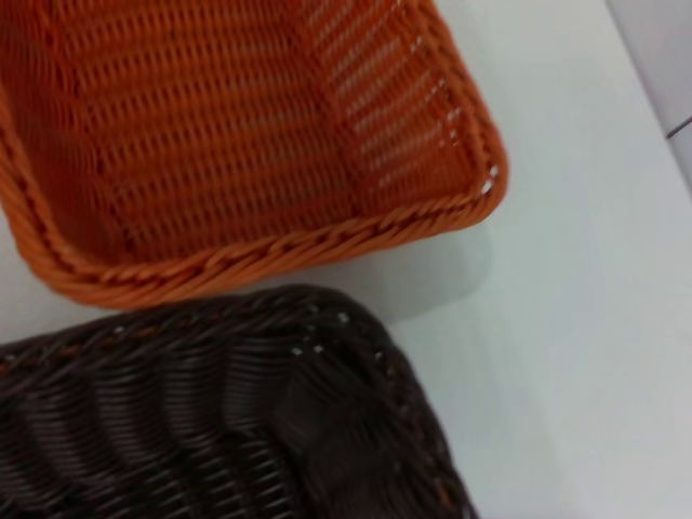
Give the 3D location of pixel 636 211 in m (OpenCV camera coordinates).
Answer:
(0.185, -0.033, 0.433)

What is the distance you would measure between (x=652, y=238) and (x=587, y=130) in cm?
8.4

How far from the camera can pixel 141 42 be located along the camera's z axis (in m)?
0.34

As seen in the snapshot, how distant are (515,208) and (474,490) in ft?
0.55

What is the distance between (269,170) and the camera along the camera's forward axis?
338 millimetres

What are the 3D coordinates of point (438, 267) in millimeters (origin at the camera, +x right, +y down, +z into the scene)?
(48, 4, 371)

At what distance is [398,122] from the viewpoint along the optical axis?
0.33m

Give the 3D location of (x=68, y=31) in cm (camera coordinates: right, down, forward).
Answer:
(-14.2, -11.4, 32.9)

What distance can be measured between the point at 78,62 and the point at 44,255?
0.15 metres

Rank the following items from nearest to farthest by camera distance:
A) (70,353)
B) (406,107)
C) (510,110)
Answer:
(70,353)
(406,107)
(510,110)

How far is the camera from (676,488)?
372 mm

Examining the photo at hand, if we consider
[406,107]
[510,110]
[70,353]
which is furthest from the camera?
[510,110]

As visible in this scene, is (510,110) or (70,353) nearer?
(70,353)

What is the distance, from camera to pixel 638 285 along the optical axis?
0.41 meters

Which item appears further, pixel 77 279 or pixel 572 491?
pixel 572 491

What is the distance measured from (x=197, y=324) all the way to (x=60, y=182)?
93mm

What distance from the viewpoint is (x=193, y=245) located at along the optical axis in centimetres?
31.4

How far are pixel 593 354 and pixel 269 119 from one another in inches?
8.98

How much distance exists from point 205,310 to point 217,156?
0.389 ft

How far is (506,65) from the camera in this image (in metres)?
0.44

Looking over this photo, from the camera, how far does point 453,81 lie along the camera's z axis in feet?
1.01

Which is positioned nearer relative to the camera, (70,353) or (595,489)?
(70,353)

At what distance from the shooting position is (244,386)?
28.2cm
